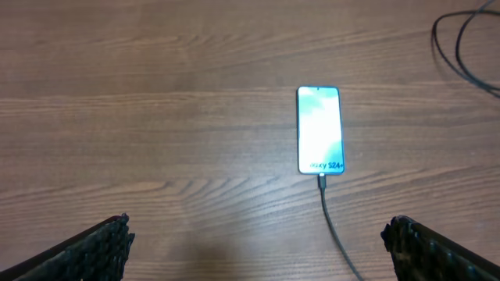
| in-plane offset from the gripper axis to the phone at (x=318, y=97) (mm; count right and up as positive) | (120, -58) |
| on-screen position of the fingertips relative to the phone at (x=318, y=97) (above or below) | below |
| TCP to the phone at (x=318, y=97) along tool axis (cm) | 37 |
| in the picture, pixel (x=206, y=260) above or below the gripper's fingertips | below |
